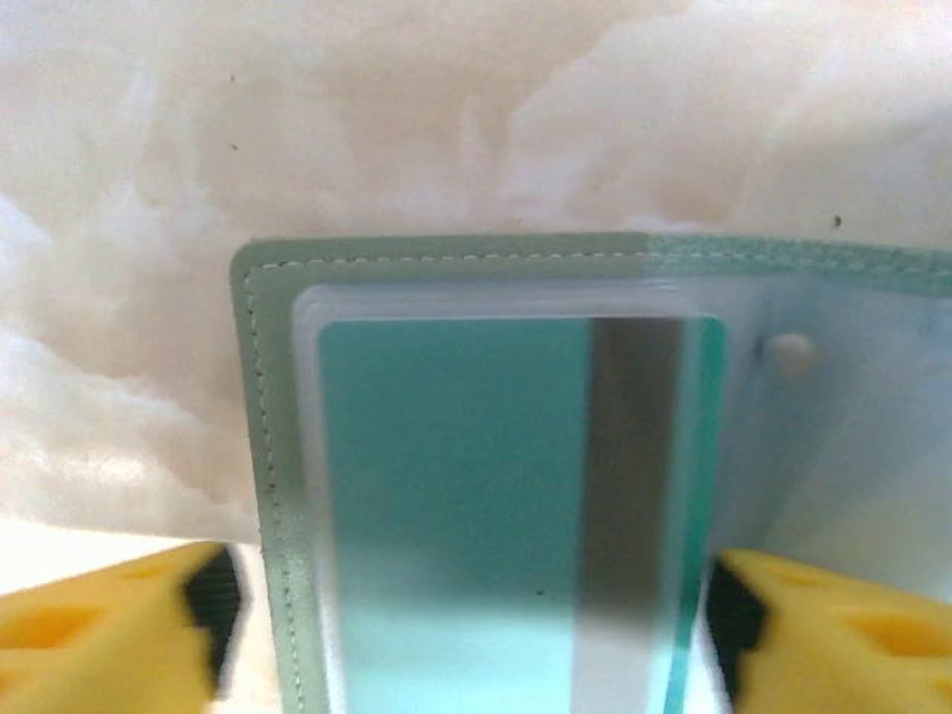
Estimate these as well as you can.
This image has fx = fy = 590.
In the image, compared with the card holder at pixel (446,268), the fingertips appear lower.
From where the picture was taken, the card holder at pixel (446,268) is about 86 millimetres away.
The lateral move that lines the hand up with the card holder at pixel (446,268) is 4 millimetres to the left.
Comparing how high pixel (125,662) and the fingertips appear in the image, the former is lower.
